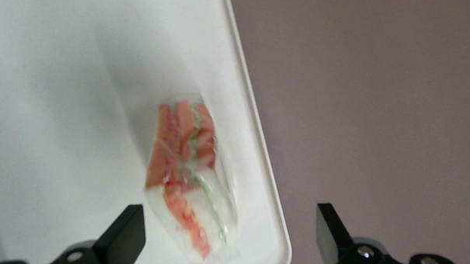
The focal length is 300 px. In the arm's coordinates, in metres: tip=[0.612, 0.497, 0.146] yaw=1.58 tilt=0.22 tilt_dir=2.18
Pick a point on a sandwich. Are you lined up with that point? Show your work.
Sandwich: at (190, 178)
Going straight down, the gripper lands at: (217, 156)
Error right in the image ≈ -0.023 m
Error up in the image ≈ -0.001 m
Image right, in the arm's axes = (cos(yaw), sin(yaw)) = (cos(1.58), sin(1.58)) = (-0.009, 1.000)
Image up, in the arm's axes = (-sin(yaw), cos(yaw)) = (-1.000, -0.009)
Move = error right × image right + error up × image up = -0.023 × (-0.009, 1.000) + (-0.001) × (-1.000, -0.009) = (0.001, -0.023) m
Target = tip + move = (0.612, 0.497) + (0.001, -0.023) = (0.613, 0.474) m
Distance to move = √(0.001² + (-0.023)²) = 0.023 m
Lined up (within 0.02 m)? 0.023 ≥ 0.02, so no
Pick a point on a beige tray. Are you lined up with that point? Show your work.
Beige tray: at (94, 34)
Going straight down, the gripper lands at: (217, 156)
Error right in the image ≈ -0.113 m
Error up in the image ≈ 0.121 m
Image right, in the arm's axes = (cos(yaw), sin(yaw)) = (cos(1.58), sin(1.58)) = (-0.009, 1.000)
Image up, in the arm's axes = (-sin(yaw), cos(yaw)) = (-1.000, -0.009)
Move = error right × image right + error up × image up = -0.113 × (-0.009, 1.000) + 0.121 × (-1.000, -0.009) = (-0.120, -0.114) m
Target = tip + move = (0.612, 0.497) + (-0.120, -0.114) = (0.492, 0.383) m
Distance to move = √((-0.120)² + (-0.114)²) = 0.166 m
Lined up (within 0.02 m)? 0.166 ≥ 0.02, so no
